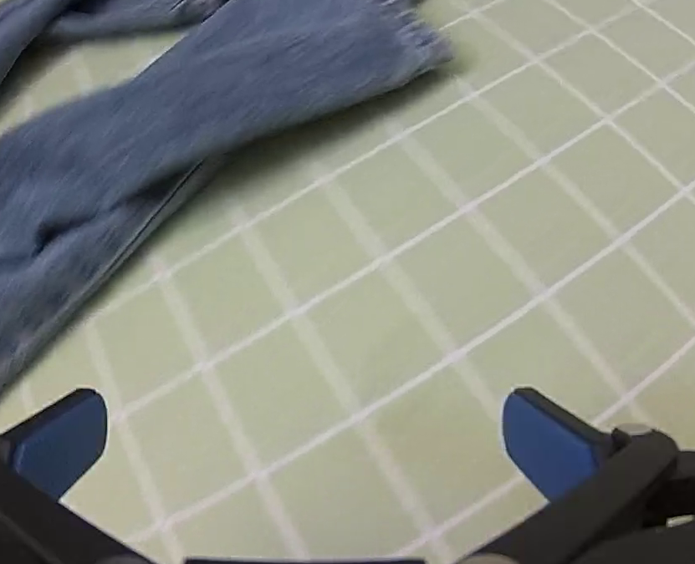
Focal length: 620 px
### How far off is the spot at column 179, row 191 from the bare green checked sheet at column 548, row 178? [millimeters]
147

### What distance separates the bare green checked sheet at column 548, row 178 from the camera? [millimeters]
224

### What's the range from the camera to the spot at column 41, row 128? [millimeters]
267

### How far from the camera would you say the spot at column 232, row 241 is? [millimeters]
236

